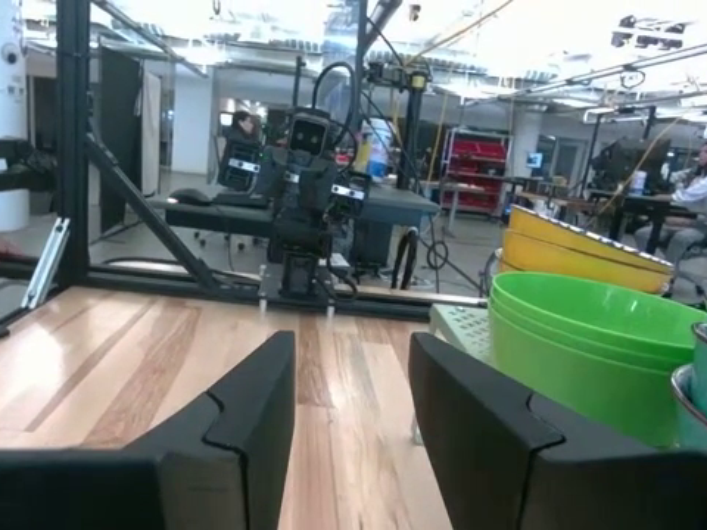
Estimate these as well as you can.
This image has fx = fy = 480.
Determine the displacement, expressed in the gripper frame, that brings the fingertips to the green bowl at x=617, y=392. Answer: Go 12.9 cm right, 7.1 cm down and 8.7 cm forward.
